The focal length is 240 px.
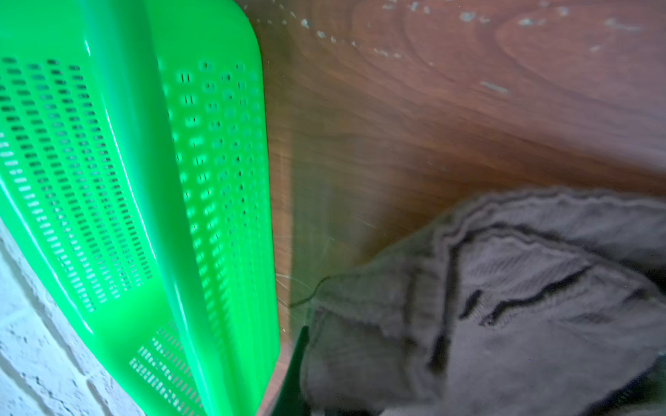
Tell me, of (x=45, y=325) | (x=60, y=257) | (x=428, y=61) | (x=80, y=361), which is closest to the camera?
(x=428, y=61)

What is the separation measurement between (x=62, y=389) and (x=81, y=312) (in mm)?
216

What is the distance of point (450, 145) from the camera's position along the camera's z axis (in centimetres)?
11.9

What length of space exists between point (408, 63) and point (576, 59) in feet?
0.195

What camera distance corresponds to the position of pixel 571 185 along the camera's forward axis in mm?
106

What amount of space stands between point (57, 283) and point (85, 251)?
0.041 meters

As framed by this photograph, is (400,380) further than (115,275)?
No

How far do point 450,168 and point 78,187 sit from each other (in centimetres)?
26.4

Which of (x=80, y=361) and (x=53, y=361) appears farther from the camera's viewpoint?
(x=80, y=361)

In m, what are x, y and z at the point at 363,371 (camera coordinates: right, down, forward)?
(0.009, 0.047, 0.075)

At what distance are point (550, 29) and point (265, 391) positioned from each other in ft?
0.483

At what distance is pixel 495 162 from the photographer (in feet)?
0.376

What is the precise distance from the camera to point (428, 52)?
0.109m

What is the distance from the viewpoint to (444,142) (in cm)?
12.0

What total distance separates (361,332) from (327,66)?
12.2cm

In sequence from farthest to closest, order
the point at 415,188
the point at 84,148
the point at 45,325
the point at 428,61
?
the point at 45,325 > the point at 84,148 > the point at 415,188 > the point at 428,61

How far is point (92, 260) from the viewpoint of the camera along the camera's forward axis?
0.246 m

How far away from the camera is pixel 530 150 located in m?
0.108

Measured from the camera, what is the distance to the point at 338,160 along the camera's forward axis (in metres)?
0.148

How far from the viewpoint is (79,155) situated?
0.165m

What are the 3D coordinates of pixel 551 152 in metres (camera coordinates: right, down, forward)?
(0.091, -0.022, 0.105)

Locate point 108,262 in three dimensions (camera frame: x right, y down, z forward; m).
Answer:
(-0.255, 0.058, 0.258)

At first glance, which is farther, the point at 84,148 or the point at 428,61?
the point at 84,148
